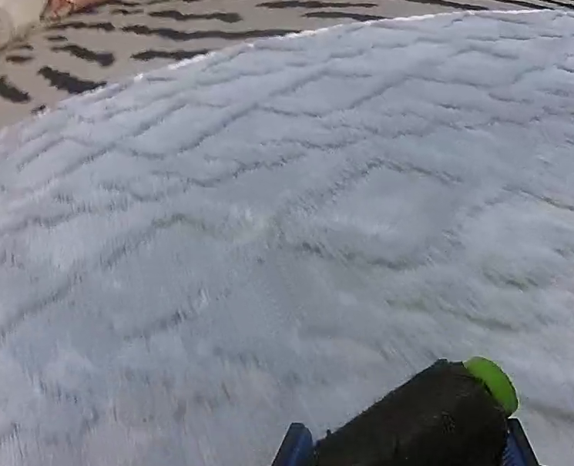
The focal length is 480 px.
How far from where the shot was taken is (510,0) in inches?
18.40

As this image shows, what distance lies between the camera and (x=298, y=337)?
14.8 cm

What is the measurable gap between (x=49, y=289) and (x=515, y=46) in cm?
33.1

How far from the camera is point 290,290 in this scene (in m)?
0.164

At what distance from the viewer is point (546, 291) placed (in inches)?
5.43

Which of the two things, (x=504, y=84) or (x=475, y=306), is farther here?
(x=504, y=84)

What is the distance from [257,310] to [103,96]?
29.7cm

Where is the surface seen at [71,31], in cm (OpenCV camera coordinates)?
(-48.1, -43.8, 88.0)

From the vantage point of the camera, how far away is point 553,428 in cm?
10.3

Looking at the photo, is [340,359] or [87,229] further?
[87,229]

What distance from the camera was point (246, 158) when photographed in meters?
0.239

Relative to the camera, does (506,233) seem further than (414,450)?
Yes

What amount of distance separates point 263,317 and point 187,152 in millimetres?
134

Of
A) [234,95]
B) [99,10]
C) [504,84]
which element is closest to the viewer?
[504,84]

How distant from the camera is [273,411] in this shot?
130 mm

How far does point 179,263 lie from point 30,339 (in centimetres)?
7.2

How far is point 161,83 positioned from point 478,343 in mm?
321

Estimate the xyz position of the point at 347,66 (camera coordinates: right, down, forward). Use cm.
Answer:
(3.6, -11.4, 31.0)

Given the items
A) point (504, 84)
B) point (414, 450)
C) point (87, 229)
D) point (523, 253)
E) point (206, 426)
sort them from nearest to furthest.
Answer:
point (414, 450) → point (206, 426) → point (523, 253) → point (87, 229) → point (504, 84)

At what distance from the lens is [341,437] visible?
0.310 feet

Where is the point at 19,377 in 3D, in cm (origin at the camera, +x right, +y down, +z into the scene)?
(-10.8, 4.8, 15.9)

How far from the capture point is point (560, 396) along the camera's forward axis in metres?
0.109

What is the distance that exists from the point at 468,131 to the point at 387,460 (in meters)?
0.180
